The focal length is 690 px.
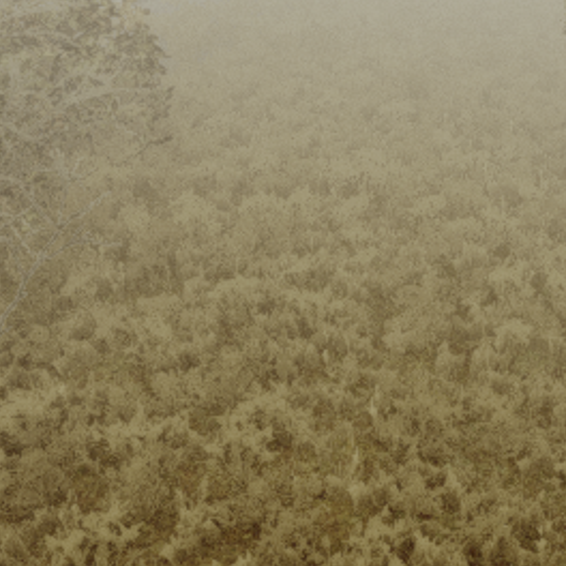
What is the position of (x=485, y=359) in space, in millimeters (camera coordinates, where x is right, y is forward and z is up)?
(2194, 7298, -814)

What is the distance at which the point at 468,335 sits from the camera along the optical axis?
7780 millimetres

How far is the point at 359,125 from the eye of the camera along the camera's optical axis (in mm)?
11834

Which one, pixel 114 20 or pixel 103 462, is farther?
pixel 114 20

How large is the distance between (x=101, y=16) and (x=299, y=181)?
11.6ft

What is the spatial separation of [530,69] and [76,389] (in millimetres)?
10459

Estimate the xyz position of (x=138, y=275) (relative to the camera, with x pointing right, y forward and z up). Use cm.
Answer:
(-159, 870, 16)

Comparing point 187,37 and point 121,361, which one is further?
point 187,37

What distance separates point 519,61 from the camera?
45.7 feet

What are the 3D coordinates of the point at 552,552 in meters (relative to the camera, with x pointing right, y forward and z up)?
(2.32, 5.89, -2.28)

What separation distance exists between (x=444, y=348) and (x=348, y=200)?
112 inches

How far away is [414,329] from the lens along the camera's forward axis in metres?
7.54

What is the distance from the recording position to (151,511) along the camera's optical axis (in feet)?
21.2

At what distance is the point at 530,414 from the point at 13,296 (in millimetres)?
5622

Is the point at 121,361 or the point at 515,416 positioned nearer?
the point at 515,416

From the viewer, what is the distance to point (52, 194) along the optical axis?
10684mm

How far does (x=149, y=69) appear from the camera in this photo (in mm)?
11042

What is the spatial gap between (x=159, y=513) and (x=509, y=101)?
9003mm

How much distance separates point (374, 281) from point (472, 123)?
5465mm

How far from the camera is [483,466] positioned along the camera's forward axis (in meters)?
6.60

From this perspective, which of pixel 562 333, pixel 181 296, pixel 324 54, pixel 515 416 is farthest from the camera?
pixel 324 54

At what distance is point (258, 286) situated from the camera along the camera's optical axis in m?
8.47

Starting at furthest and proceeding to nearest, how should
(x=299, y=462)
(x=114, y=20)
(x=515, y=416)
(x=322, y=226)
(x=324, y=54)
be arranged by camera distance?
1. (x=114, y=20)
2. (x=324, y=54)
3. (x=322, y=226)
4. (x=299, y=462)
5. (x=515, y=416)
